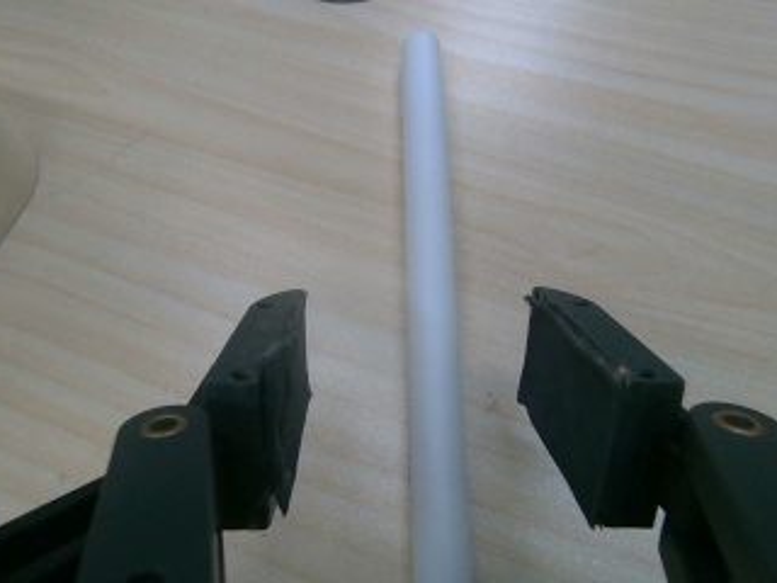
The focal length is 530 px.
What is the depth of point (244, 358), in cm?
7.5
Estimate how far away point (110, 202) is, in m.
0.15
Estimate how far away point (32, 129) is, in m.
0.17
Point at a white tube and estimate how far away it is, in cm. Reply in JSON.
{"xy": [443, 540], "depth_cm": 11.1}
